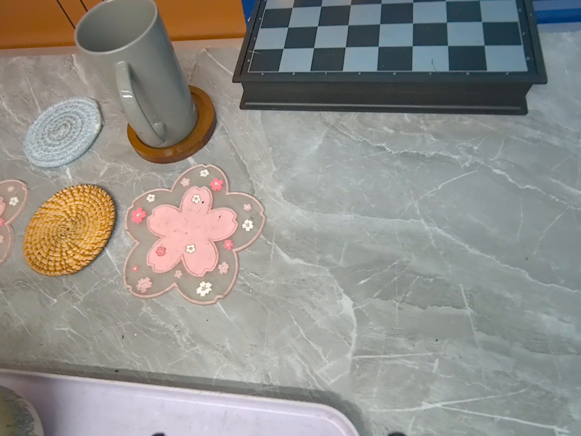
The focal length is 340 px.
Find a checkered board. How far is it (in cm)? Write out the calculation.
Pixel: (456, 25)
Endpoints: (249, 32), (533, 26)
Size in pixels = √((533 − 249)² + (32 − 26)²) = 284 px
Physical size ≈ 31.0 cm
Distance from the camera = focal length × physical size / size in pixels = 340 × 31.0 / 284 = 37.1 cm
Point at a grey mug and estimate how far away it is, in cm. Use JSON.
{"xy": [166, 115], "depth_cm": 36.1}
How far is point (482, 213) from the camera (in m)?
0.318
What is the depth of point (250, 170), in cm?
37.8
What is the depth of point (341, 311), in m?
0.300
